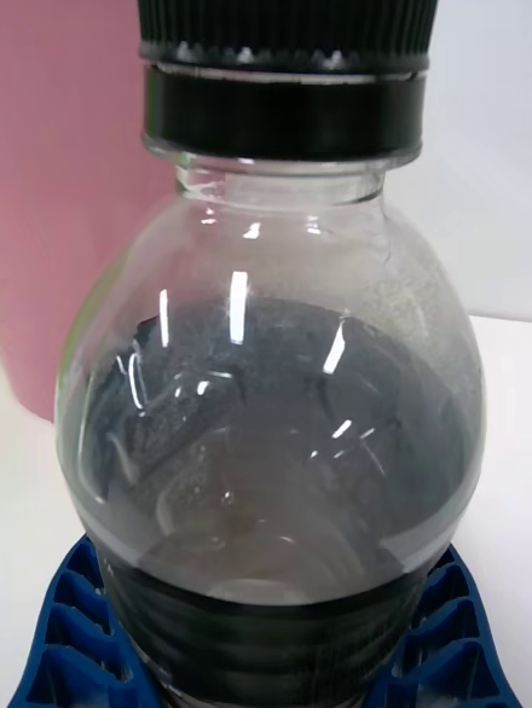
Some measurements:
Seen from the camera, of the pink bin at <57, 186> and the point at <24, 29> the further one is the pink bin at <57, 186>.
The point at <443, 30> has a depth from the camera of 314 mm.
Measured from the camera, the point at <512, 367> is 350 mm away.
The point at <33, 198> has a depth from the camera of 208 mm.
